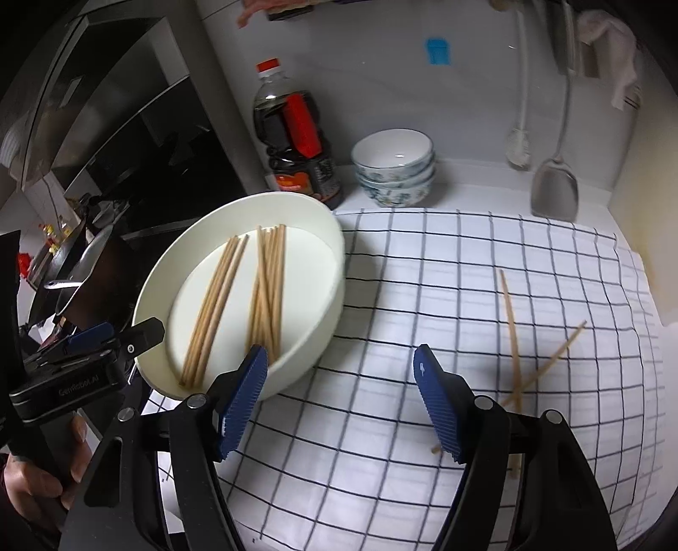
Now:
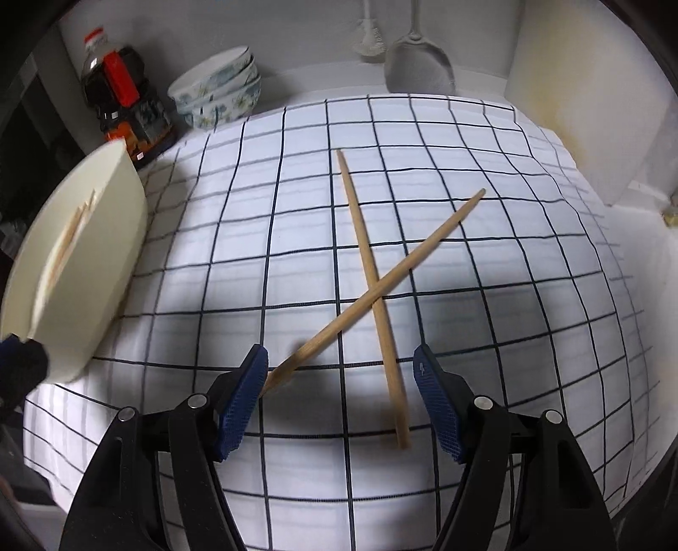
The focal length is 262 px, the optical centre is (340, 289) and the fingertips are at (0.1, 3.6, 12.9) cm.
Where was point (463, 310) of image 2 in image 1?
[557, 404]
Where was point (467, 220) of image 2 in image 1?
[572, 344]
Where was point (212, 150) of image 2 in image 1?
[396, 233]
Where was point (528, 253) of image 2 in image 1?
[600, 370]
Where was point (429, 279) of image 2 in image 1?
[545, 384]
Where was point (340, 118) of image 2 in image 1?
[501, 235]
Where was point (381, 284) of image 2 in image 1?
[522, 383]
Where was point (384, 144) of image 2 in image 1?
[529, 269]
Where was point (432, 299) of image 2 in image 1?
[544, 396]
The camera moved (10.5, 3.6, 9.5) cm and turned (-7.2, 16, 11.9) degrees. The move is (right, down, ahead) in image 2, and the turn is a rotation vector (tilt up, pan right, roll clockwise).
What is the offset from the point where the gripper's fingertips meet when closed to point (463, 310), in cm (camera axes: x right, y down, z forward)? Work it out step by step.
In image 1: (557, 404)
Lens distortion: too large to triangulate
Depth by eye ≈ 14.8 cm
Right of the camera ≈ 7.6 cm
Down from the camera ≈ 1.3 cm
Offset = (right, down, depth) - fingertips = (7.6, 1.3, 14.8) - (0.1, 3.6, 12.9) = (7.5, -2.3, 1.9) cm
Is that point where the fingertips would close? no
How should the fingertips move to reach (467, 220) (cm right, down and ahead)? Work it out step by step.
In image 1: (572, 344)
Lens distortion: too large to triangulate
Depth by eye ≈ 17.7 cm
Right of the camera ≈ 9.7 cm
Down from the camera ≈ -5.2 cm
Offset = (right, down, depth) - fingertips = (9.7, -5.2, 17.7) - (0.1, 3.6, 12.9) = (9.6, -8.8, 4.8) cm
Is that point where the fingertips would close? no
